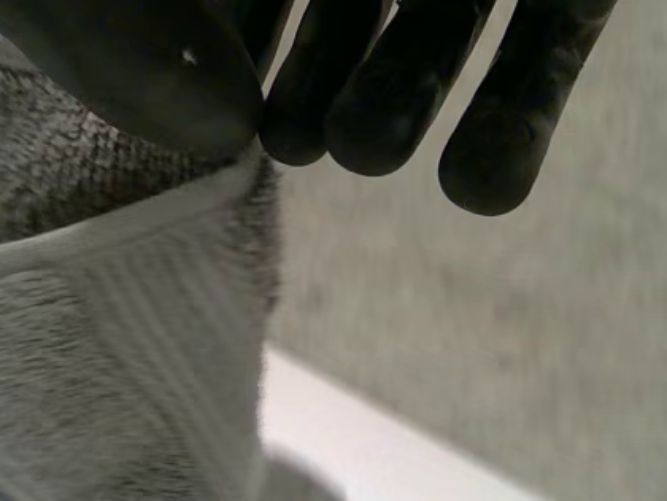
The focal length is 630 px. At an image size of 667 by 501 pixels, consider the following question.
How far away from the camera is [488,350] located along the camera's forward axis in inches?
25.53

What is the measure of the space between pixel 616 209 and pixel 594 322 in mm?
110

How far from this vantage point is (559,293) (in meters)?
0.629

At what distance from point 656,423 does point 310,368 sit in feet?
1.115

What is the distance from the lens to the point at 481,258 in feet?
2.104

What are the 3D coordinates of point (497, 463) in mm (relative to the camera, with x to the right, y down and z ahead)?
(165, 215, 658)

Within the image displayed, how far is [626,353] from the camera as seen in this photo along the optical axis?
0.621m

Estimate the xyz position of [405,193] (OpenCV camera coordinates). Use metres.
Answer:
(0.074, -0.059, 0.651)

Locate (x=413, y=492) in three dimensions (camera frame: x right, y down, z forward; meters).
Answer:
(0.066, 0.201, 0.540)

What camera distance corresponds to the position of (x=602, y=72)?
1.969ft

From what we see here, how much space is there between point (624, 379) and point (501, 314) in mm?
128

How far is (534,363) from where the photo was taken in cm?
64.0

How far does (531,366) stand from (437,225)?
0.167 meters

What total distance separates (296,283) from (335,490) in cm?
25.0

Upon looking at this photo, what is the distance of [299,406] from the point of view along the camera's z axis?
59.4 centimetres

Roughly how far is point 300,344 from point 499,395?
8.29 inches

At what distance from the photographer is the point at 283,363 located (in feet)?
2.198

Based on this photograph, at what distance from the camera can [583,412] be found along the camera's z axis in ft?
2.084
